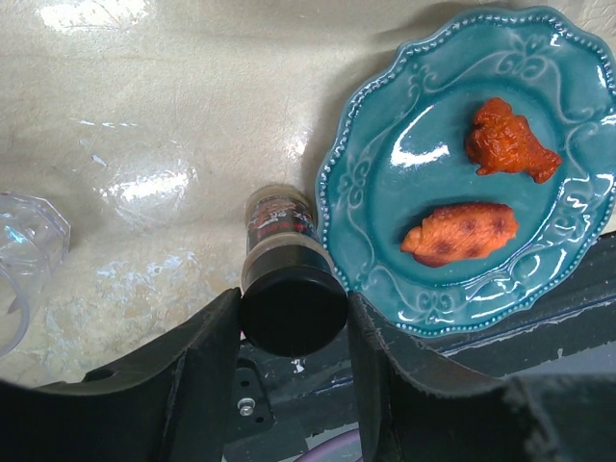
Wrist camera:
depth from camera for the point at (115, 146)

Looks like 0.198 metres.

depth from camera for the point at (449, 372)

Looks like 0.070 metres.

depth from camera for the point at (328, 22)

Looks like 0.193 metres.

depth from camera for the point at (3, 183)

Looks like 0.195 metres.

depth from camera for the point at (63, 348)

Looks like 0.243 metres.

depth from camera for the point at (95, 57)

Looks like 0.180 metres.

